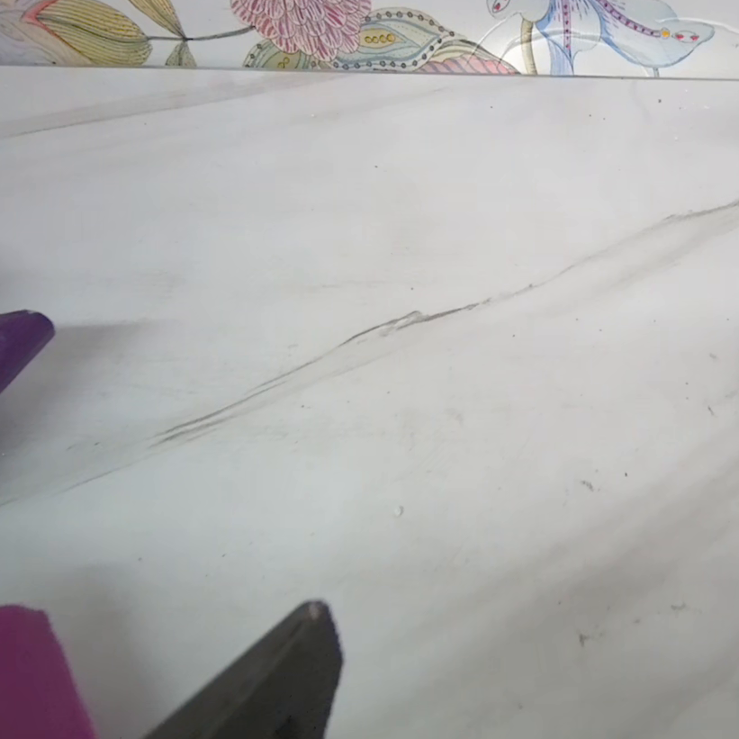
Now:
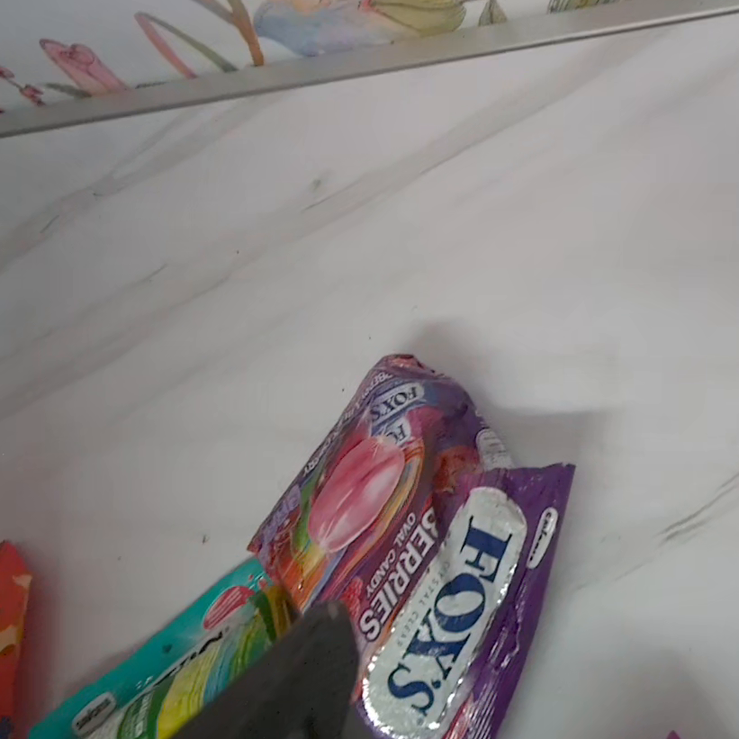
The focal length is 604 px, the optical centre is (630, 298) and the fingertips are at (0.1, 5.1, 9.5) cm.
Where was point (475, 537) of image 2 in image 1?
out of view
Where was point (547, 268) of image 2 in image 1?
[134, 210]
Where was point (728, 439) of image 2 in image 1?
[286, 345]
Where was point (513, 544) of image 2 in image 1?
out of view
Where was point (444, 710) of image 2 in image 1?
out of view
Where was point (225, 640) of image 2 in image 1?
out of view
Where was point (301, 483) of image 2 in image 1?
out of view
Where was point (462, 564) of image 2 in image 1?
out of view
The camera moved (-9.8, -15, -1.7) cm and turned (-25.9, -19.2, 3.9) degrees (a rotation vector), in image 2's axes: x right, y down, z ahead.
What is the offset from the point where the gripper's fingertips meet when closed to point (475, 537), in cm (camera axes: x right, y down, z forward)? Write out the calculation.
Match in image 1: out of view, so can't triangulate
Estimated depth ~ 24.3 cm
Right of the camera ~ -6.2 cm
Down from the camera ~ 9.0 cm
Offset = (right, down, depth) - fingertips = (-6.2, 9.0, 24.3) - (0.1, 5.1, 9.5) = (-6.3, 3.9, 14.8) cm
Between the fingers? no
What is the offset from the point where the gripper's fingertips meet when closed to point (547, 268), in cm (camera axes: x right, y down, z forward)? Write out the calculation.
Match in image 1: (134, 210)
Lens distortion: small
With the camera's turn undone = (134, 210) rotated by (25.9, 19.2, -3.9) degrees = (349, -32)
Parallax in y = -32 - 268 = -300 px
Pixels from centre = -32 - 298 = -330 px
Depth = (focal length * move down - pixels from centre * move ahead) / parallax = (604 * (-15) - (-330) * (-1.7)) / (-300) = (-9060 - 561) / (-300) = -9621 / (-300) = 32.1 cm
Right of the camera = (x - centre x) * depth / focal length = (547 - 630) * 32.1 / 604 = -4.4 cm
Down from the camera = (y - centre y) * depth / focal length = (268 - 298) * 32.1 / 604 = -1.6 cm
Offset = (right, down, depth) - fingertips = (-4.4, -1.6, 32.1) - (0.1, 5.1, 9.5) = (-4.5, -6.7, 22.6) cm
Between the fingers? no
